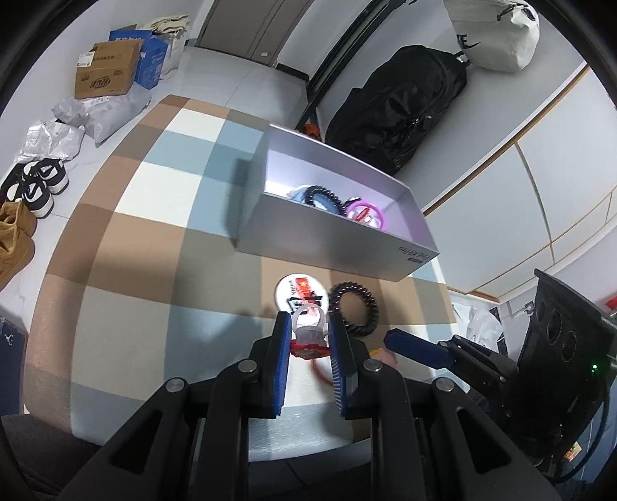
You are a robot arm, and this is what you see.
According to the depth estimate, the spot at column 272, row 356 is 8.6 cm from the camera.
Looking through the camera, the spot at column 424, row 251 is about 20.5 cm away.
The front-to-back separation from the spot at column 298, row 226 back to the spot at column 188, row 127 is 5.8 cm.
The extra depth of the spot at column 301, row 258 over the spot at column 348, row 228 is 2.9 cm.
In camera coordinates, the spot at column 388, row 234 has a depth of 17.7 cm.
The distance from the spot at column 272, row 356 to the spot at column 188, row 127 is 26.6 cm.
